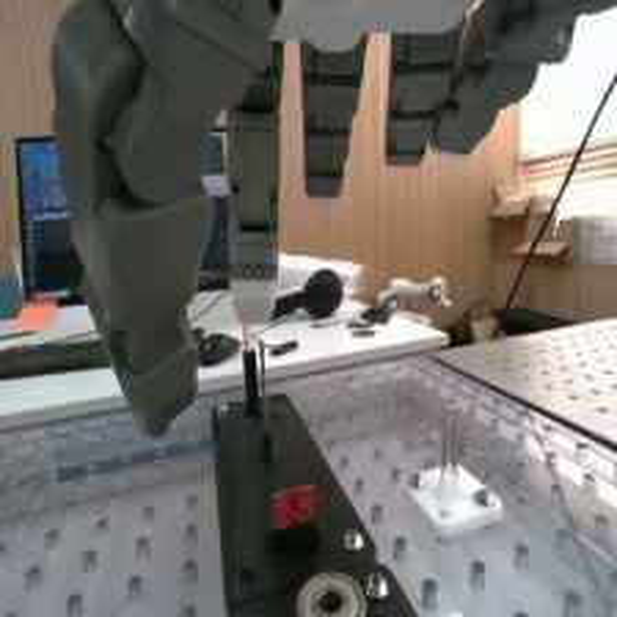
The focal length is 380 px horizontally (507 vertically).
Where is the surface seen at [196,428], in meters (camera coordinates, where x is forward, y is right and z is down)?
(0.315, -0.097, 0.076)

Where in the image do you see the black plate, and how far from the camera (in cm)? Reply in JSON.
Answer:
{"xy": [276, 447], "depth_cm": 25.9}

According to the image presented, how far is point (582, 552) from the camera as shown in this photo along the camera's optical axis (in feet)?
0.56

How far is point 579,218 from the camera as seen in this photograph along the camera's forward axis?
8.142ft

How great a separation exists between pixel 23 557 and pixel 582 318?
2955mm

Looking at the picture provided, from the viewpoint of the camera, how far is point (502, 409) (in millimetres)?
306

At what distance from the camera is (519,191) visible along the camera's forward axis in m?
3.12

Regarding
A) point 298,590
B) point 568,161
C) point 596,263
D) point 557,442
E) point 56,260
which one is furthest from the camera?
point 568,161

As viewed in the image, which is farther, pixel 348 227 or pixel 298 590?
pixel 348 227

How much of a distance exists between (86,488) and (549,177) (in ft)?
11.20

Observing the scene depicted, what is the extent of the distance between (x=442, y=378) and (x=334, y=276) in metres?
0.66

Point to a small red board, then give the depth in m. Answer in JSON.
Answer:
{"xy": [296, 508], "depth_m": 0.175}

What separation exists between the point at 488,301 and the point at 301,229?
5.584ft

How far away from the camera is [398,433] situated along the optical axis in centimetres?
28.2

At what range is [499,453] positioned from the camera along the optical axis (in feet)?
0.82

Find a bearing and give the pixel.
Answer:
[329, 599]

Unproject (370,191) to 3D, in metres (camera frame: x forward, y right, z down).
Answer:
(2.695, 0.413, -0.623)

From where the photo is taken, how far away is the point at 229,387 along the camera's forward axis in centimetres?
66.3

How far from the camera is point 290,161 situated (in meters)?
2.47

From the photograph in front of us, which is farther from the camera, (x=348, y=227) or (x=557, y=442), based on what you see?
(x=348, y=227)
